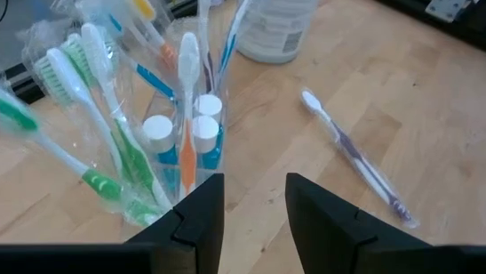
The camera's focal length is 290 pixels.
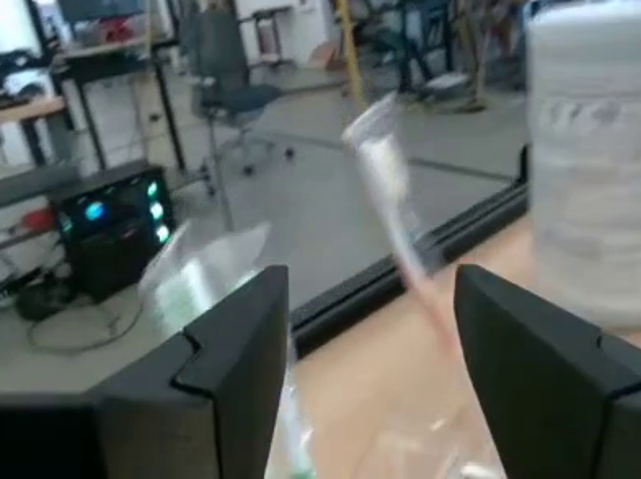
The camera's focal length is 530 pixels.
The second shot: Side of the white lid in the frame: right.
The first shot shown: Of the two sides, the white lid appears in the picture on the left.
